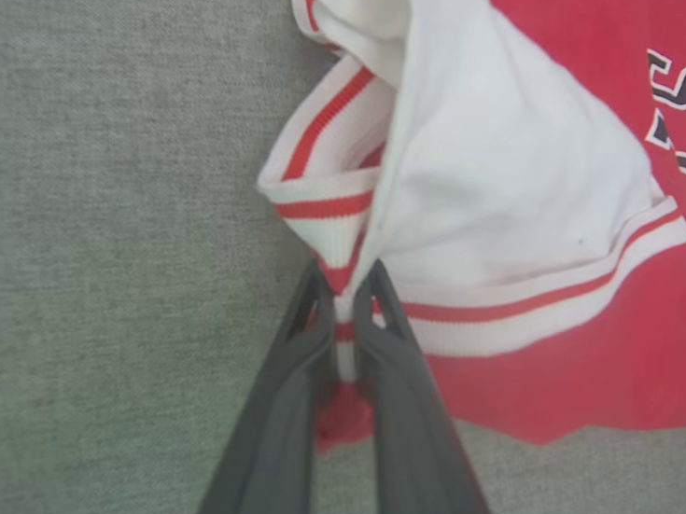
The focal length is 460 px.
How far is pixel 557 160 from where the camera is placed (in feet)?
0.344

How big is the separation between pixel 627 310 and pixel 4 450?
0.186m

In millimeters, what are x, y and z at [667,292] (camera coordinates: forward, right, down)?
(161, 118, 13)

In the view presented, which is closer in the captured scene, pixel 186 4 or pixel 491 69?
pixel 491 69

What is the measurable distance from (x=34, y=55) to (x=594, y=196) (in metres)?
0.157

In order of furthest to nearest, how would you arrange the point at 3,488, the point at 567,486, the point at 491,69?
1. the point at 567,486
2. the point at 3,488
3. the point at 491,69

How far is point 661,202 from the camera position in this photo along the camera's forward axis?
15.3 cm

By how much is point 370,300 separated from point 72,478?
0.091m

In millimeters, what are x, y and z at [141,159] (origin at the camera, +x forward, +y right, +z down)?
(129, -56, -27)

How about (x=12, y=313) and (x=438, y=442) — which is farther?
(x=12, y=313)

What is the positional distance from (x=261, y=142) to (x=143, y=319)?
2.35 inches

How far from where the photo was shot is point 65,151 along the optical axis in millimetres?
124

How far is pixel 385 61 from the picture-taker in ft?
0.321

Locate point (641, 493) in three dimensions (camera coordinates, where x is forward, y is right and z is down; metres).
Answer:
(0.168, 0.112, 0.090)

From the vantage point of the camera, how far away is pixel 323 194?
0.298 ft

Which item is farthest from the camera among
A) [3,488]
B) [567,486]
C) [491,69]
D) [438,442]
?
[567,486]

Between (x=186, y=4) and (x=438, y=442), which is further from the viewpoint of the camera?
(x=186, y=4)

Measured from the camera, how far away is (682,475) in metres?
0.174

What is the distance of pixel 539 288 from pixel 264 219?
7.9 cm

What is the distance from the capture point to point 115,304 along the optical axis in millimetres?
124

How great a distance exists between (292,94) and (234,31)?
2.6 cm

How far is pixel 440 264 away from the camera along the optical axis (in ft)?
0.367

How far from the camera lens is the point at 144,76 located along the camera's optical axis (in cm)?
13.1
